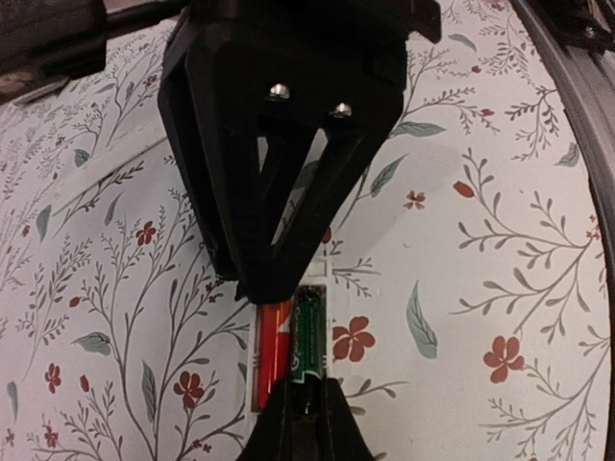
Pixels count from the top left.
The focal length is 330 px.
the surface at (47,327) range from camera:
0.15 metres
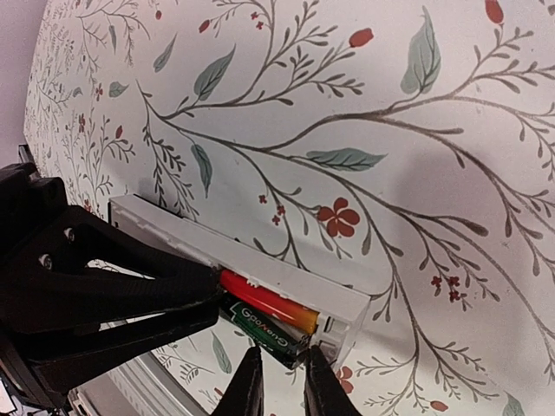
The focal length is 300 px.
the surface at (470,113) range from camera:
0.08 metres
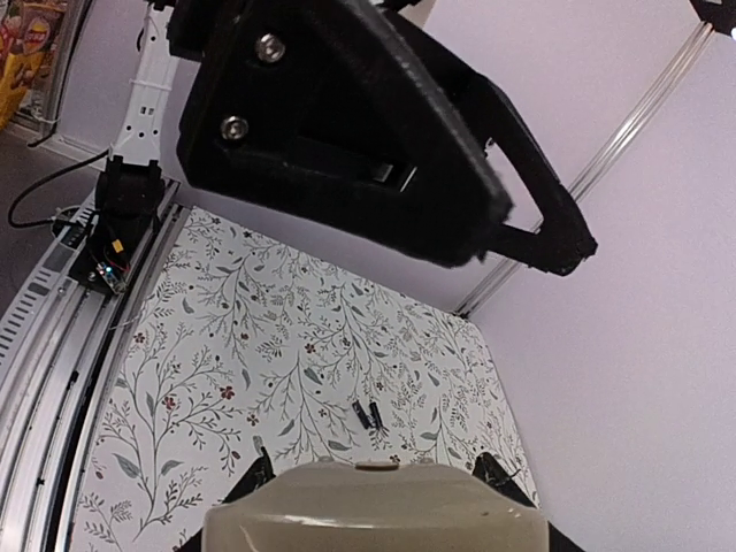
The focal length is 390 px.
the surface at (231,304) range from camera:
0.55 metres
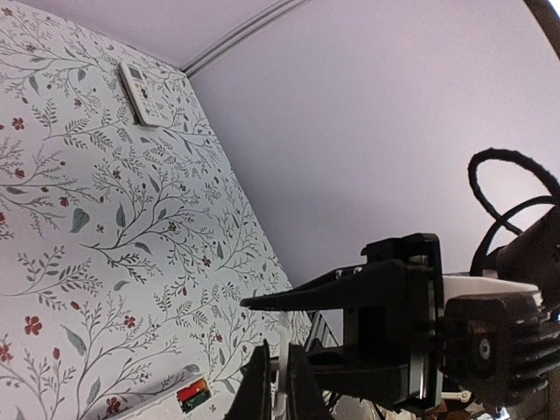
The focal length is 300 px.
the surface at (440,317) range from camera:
0.13 metres
